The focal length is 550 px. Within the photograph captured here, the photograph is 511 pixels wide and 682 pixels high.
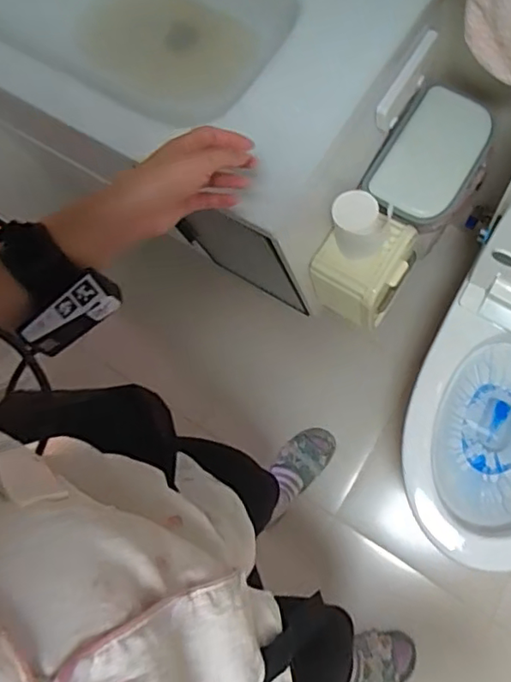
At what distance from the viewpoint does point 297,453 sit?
4.316 ft

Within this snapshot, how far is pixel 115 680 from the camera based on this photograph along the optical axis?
255mm

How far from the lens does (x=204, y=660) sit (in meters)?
0.33

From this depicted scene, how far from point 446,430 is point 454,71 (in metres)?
0.67

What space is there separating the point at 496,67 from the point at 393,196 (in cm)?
26.6

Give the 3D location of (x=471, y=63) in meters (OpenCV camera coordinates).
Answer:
(0.378, -0.487, 0.838)

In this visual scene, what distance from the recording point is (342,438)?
4.308 ft

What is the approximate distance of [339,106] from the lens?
683mm

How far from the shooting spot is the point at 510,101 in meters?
0.86

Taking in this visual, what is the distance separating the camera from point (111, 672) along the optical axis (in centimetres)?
25.5

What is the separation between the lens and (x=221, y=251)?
3.487ft

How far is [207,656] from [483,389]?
0.91 m

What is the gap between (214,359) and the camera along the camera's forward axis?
1.26 m

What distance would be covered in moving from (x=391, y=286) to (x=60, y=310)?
1.861 feet

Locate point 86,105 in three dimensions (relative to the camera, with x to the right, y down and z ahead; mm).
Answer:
(-222, -337, 778)

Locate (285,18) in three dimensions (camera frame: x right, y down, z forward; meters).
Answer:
(0.049, -0.485, 0.757)
